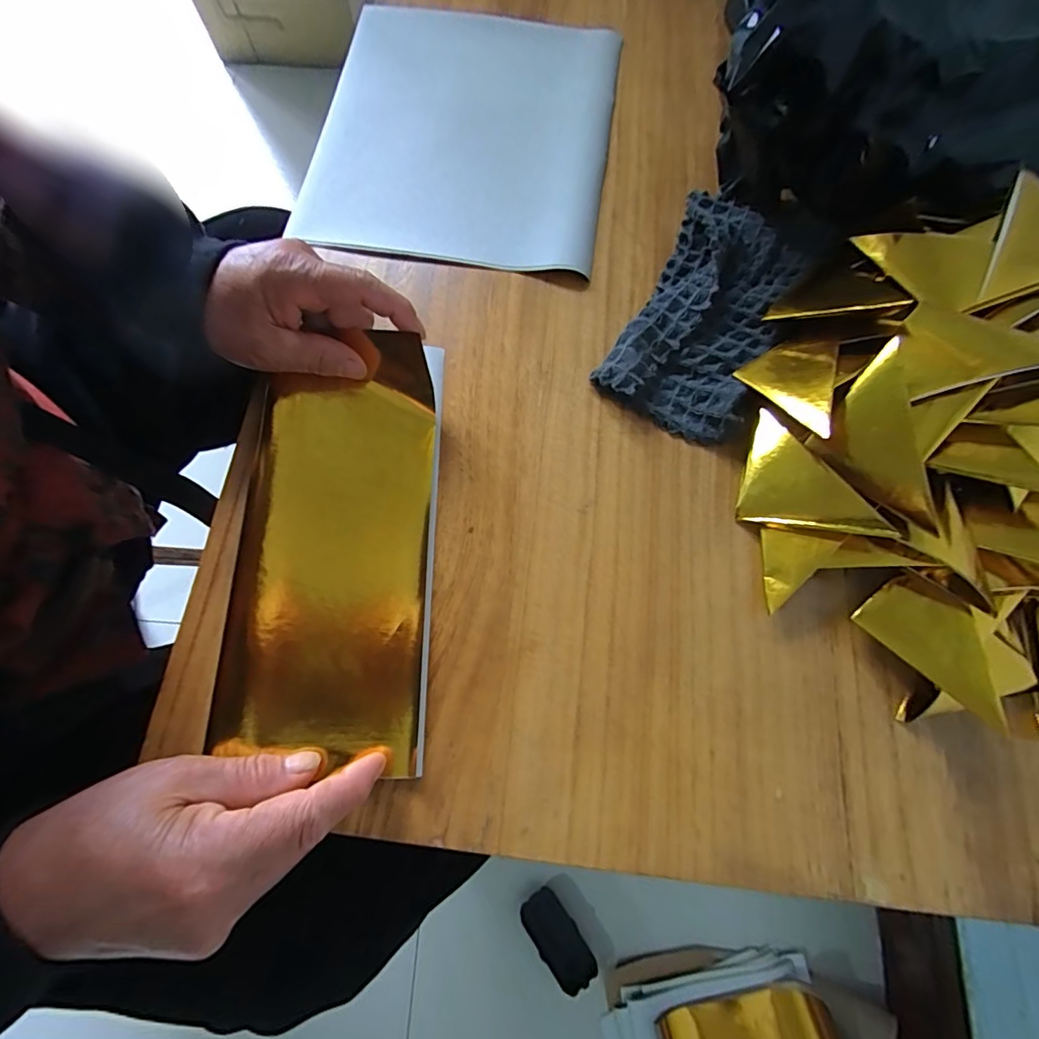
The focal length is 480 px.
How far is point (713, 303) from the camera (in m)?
0.295
